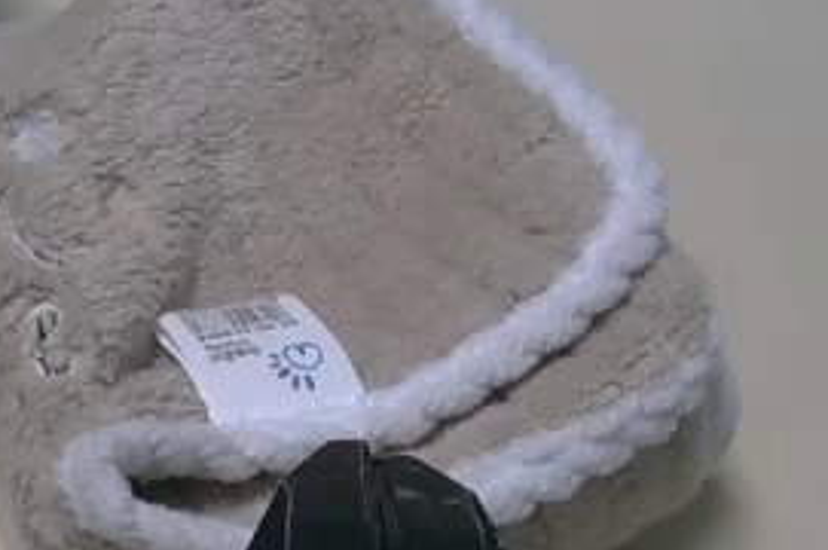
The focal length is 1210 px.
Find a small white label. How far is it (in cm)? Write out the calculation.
Position in the image: (264, 359)
Endpoints: (187, 371), (337, 344)
Size in pixels = √((337 - 187)² + (371 - 344)²) = 152 px
Real size ≈ 2.4 cm
Distance from the camera = focal length × real size / size in pixels = 1210 × 2.4 / 152 = 19.1 cm
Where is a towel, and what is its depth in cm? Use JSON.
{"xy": [276, 105], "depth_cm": 22.9}
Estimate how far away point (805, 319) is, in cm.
26.3
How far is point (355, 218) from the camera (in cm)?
21.5
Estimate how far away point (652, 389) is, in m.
0.179
